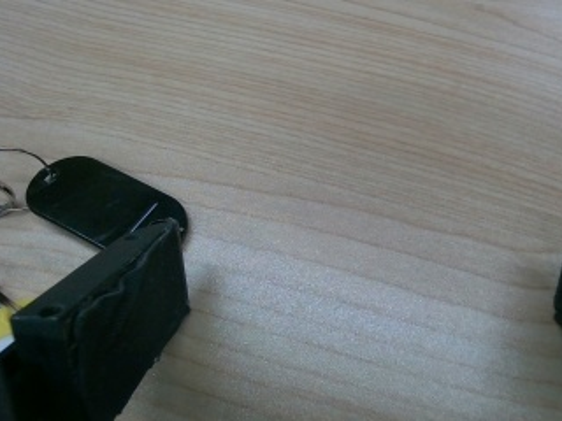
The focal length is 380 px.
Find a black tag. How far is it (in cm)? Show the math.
Location: (97, 200)
Edges: (90, 242), (123, 175)
Span in the image = √((123 - 90)² + (242 - 175)²) = 75 px
Physical span ≈ 2.1 cm
Depth = focal length · physical span / span in the image = 380 · 2.1 / 75 = 10.6 cm
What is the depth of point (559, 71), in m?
0.132
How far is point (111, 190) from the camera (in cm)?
10.6
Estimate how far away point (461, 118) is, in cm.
12.2
